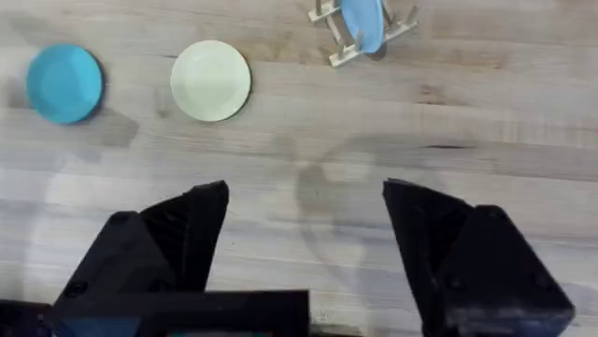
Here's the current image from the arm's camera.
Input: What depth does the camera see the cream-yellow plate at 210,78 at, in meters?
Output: 0.492 meters.
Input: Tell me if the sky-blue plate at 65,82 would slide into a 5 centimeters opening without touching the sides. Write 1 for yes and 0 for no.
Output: 0
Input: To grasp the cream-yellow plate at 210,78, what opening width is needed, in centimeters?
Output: 11.6 centimeters.
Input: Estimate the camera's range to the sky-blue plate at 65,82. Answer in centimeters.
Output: 50.0 centimeters.
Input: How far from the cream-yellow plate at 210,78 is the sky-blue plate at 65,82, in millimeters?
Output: 215 millimeters.
